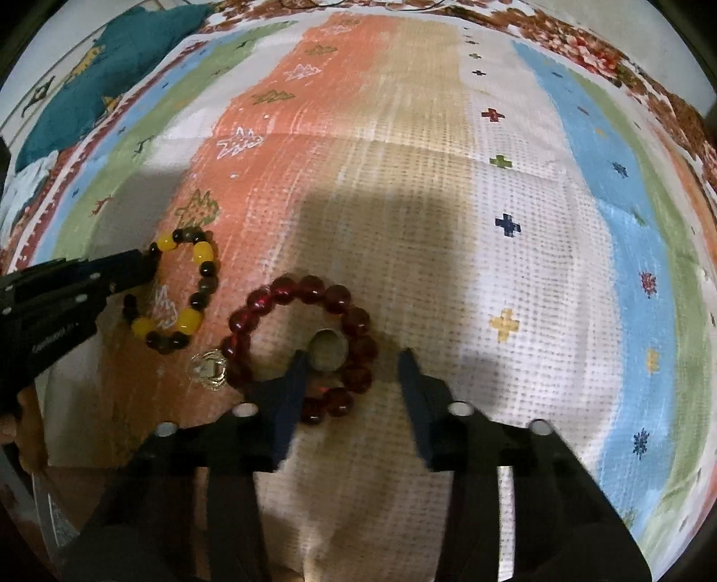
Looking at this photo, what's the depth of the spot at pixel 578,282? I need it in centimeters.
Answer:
It's 12.2 centimeters away.
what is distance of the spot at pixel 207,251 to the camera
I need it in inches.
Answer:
Depth: 5.4 inches.
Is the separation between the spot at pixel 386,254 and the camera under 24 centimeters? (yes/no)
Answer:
yes
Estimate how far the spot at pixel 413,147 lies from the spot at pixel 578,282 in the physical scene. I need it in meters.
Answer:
Straight line: 0.134 meters.
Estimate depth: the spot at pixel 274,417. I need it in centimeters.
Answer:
About 7.3 centimeters.
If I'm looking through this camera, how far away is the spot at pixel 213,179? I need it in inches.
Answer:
I'd say 6.4 inches.
